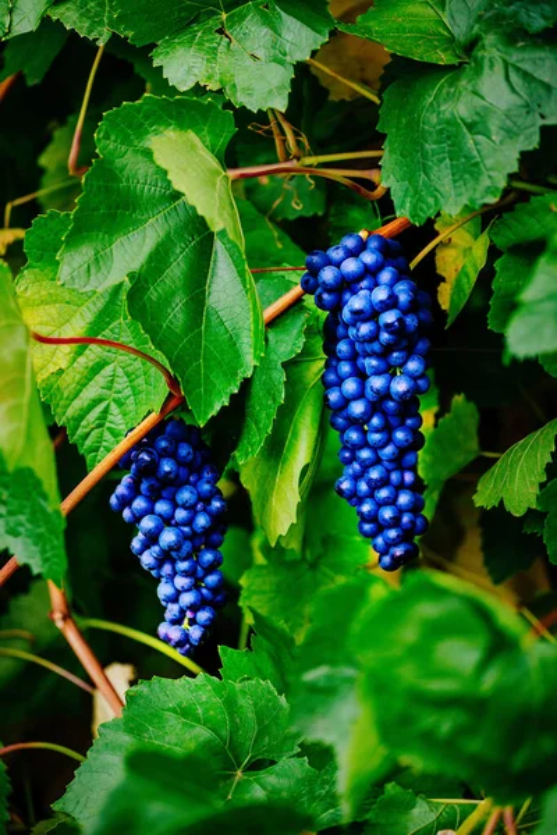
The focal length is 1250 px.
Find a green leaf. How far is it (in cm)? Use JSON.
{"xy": [167, 252], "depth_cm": 74.1}
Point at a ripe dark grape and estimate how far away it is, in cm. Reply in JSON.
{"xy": [375, 384], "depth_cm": 69.6}
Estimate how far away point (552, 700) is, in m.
0.550
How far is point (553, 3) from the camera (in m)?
0.692
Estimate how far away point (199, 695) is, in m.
0.782
